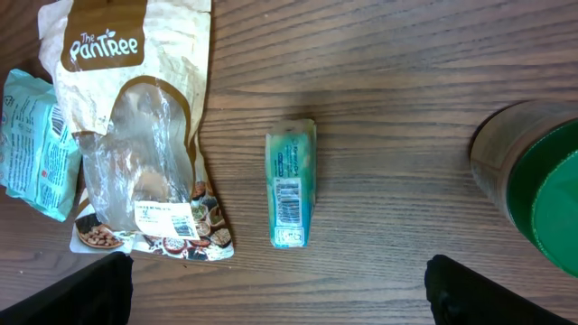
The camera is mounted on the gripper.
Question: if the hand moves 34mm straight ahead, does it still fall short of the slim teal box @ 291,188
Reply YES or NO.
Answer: YES.

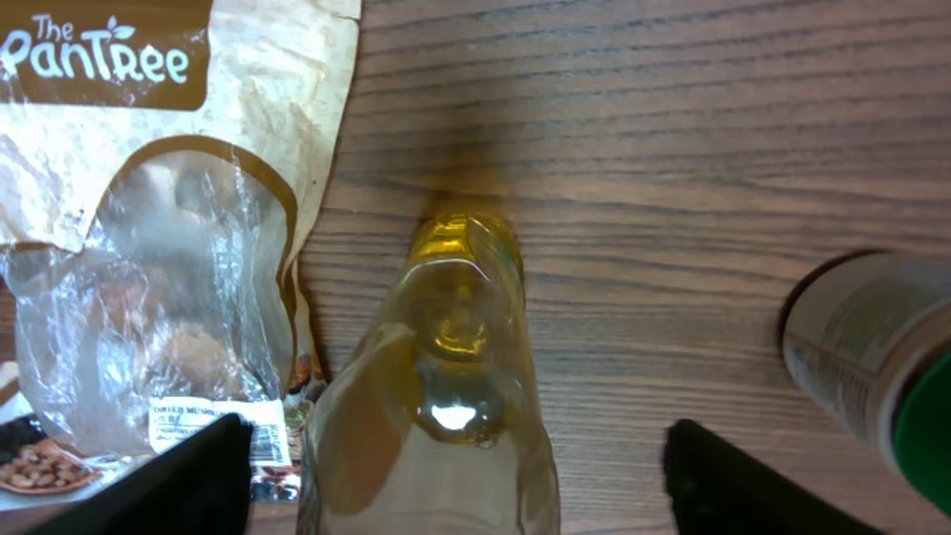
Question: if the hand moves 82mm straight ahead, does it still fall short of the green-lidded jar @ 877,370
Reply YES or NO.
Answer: NO.

